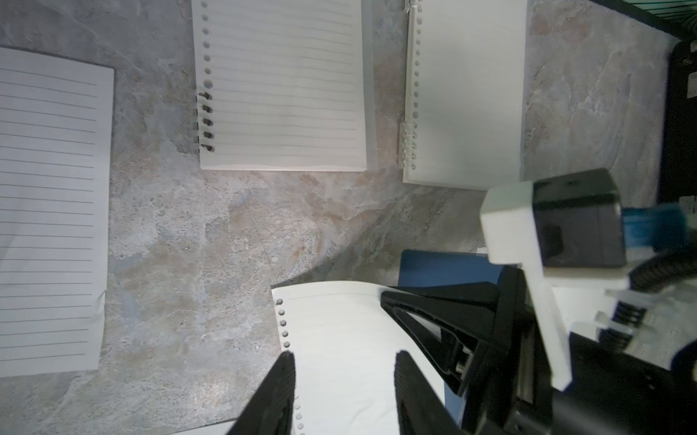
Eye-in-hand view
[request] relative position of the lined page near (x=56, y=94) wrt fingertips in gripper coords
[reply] 21.1cm left / 8.5cm up / 13.7cm forward
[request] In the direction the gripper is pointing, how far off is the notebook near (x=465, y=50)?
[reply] 24.8cm
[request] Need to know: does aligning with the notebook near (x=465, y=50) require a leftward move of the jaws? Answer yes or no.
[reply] no
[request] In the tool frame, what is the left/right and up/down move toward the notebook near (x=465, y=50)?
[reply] 13.1cm right / 12.3cm up
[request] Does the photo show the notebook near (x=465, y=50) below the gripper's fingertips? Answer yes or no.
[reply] no
